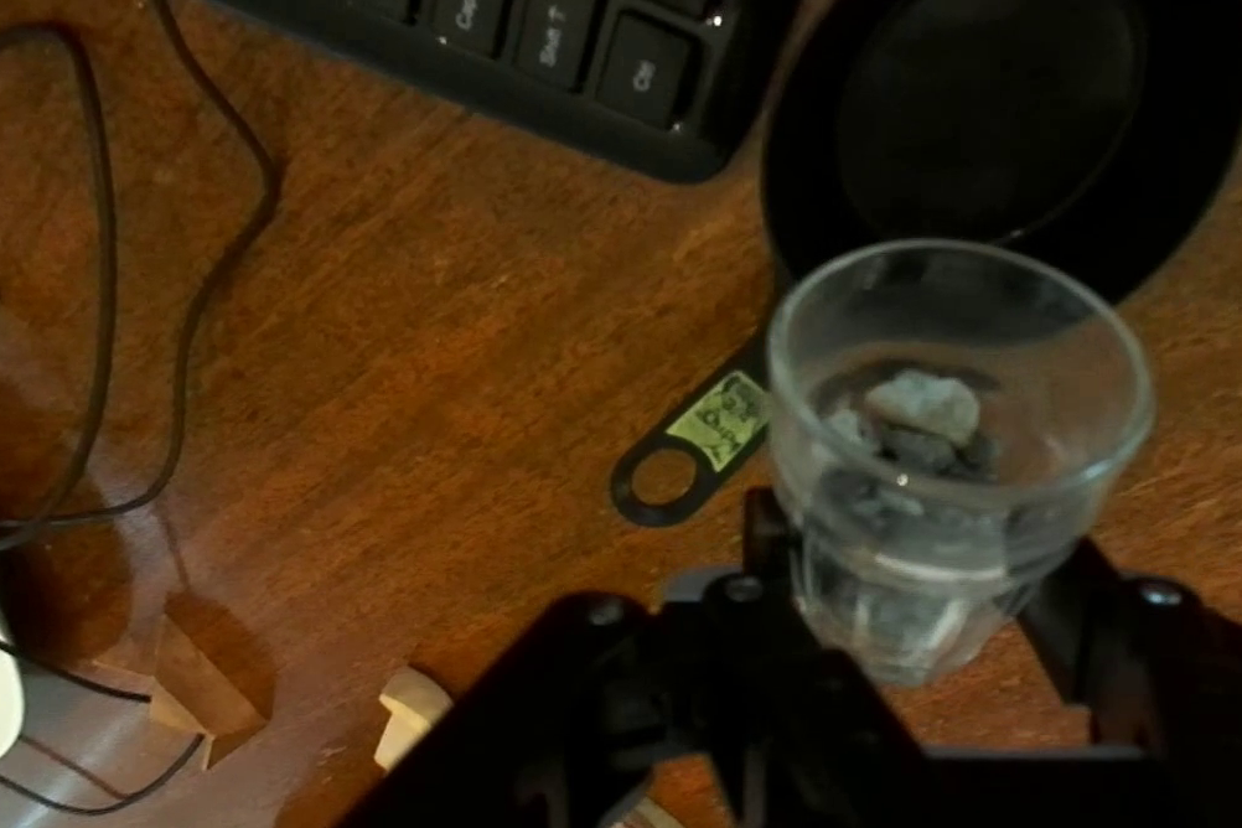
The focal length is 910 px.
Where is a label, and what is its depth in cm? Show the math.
Position in the image: (719, 425)
Edges: (702, 398), (747, 443)
Size in pixels = √((747 - 702)² + (443 - 398)²) = 64 px
Real size ≈ 1.5 cm
Distance from the camera = focal length · real size / size in pixels = 910 · 1.5 / 64 = 21.3 cm
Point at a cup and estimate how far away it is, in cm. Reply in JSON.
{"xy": [962, 382], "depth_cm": 15.3}
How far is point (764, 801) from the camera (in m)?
0.103
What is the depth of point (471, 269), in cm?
24.8
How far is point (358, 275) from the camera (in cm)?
25.6
